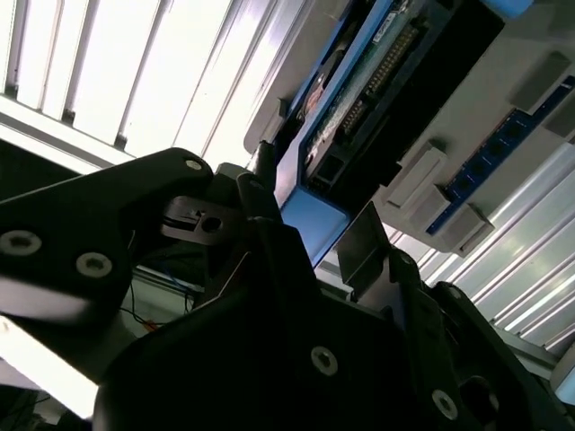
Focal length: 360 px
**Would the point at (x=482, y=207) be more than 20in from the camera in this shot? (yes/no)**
no

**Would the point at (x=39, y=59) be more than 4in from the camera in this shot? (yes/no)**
yes

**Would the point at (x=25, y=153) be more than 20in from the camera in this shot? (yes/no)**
no

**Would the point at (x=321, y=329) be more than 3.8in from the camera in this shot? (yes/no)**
no

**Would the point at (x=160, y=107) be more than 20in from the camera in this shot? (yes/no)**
no

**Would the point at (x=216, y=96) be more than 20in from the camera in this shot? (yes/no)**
no

